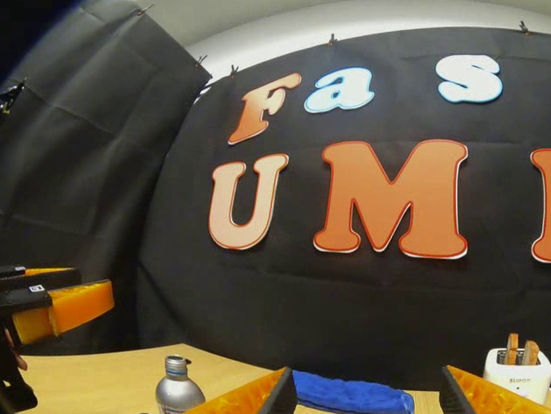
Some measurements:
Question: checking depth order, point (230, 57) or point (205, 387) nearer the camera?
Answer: Point (205, 387) sits closer.

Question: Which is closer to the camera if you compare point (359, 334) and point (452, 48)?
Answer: That would be point (359, 334).

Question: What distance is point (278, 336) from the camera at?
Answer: Depth: 73.7cm.

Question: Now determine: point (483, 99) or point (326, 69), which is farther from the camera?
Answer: That's point (326, 69).

